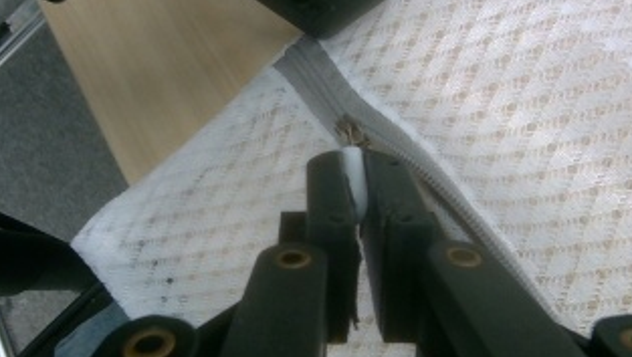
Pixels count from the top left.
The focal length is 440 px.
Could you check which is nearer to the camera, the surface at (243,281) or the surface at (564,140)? the surface at (564,140)
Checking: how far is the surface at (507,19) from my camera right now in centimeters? around 11.6 cm
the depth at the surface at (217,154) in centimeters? around 13.6 cm
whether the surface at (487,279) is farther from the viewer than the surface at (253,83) no
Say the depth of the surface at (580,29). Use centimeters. around 11.1 cm
